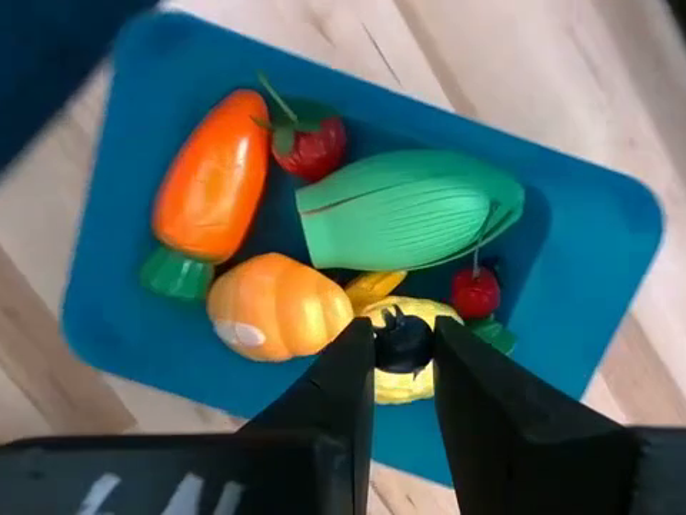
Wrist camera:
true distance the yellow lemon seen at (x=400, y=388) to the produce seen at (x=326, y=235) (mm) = 67
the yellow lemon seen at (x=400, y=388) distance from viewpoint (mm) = 182
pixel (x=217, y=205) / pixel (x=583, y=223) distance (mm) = 149
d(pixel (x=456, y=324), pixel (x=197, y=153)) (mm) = 133
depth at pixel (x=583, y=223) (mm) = 184
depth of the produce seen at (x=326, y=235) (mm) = 179
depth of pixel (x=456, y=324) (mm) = 100
